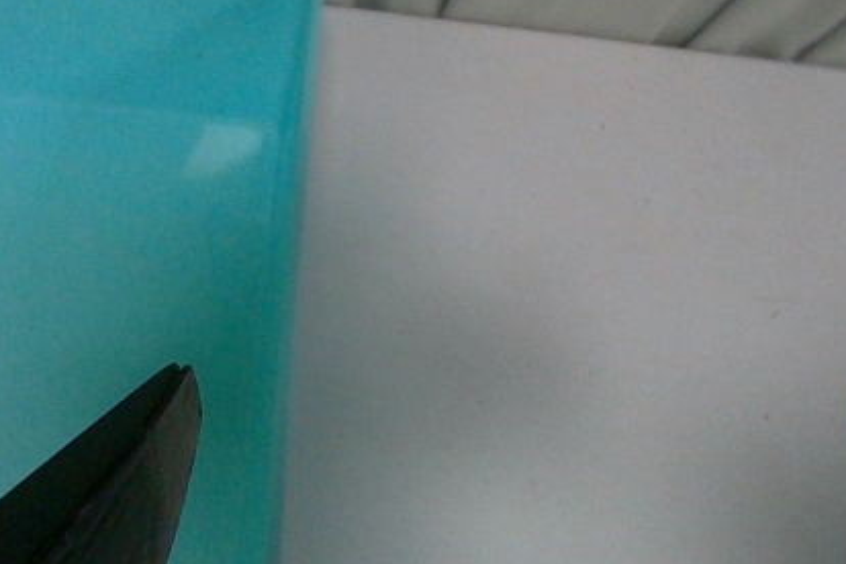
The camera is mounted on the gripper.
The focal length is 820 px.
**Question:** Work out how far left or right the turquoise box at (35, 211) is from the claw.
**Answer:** Maybe 17.9 cm left.

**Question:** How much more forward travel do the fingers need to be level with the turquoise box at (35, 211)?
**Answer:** Approximately 21.6 cm.

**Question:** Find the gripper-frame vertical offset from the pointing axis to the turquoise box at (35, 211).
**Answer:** You'd move 10.6 cm down.

